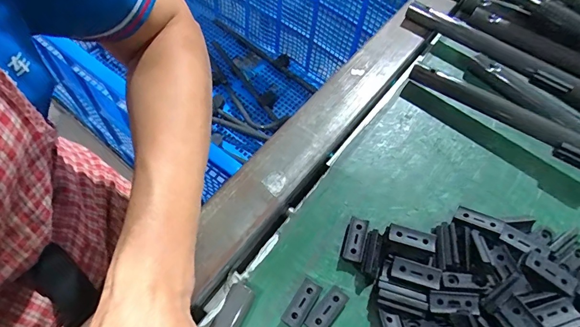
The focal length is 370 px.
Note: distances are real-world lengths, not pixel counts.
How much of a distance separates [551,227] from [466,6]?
266 millimetres

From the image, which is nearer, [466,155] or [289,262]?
[289,262]

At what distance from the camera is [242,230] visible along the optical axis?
0.28 meters

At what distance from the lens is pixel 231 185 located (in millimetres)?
303

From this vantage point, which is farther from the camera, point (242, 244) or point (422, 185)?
point (422, 185)

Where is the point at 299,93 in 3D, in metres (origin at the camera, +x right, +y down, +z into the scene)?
(0.033, -0.239, 1.277)

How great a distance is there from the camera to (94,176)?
43.4 cm

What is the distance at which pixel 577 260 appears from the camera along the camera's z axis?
0.28m

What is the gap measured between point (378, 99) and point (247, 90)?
961mm

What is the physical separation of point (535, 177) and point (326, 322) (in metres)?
0.23

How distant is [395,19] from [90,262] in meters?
0.41

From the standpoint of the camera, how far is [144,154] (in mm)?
262

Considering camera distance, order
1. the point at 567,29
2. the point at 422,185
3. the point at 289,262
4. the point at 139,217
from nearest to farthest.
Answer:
the point at 139,217
the point at 289,262
the point at 422,185
the point at 567,29

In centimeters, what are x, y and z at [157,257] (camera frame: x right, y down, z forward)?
(-7.9, 5.6, 22.5)

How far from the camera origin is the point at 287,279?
28.2 cm

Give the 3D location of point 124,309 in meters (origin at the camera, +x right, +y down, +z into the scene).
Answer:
(-0.089, 0.079, 0.203)

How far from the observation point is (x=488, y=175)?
0.33 metres

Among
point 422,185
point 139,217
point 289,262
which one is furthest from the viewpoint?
point 422,185

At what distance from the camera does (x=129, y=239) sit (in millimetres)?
223

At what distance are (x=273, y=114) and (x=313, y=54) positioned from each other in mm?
252

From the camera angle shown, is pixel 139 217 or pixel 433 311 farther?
pixel 433 311

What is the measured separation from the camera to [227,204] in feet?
0.96

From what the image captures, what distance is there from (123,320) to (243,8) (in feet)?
4.32
